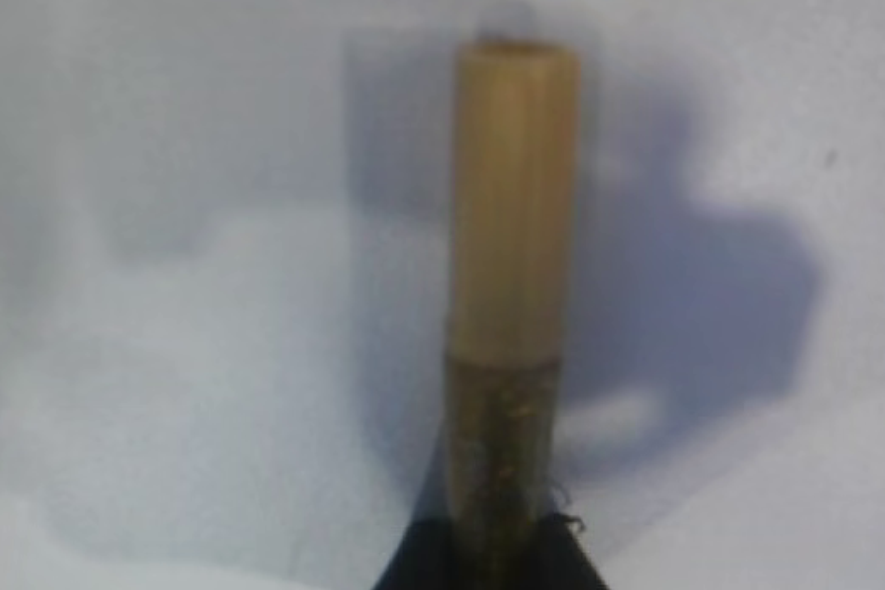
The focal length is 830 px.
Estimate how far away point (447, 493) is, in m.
0.112
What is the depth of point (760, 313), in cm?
10.6
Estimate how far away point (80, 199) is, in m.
0.094
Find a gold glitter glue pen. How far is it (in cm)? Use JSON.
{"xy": [515, 138], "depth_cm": 8.9}
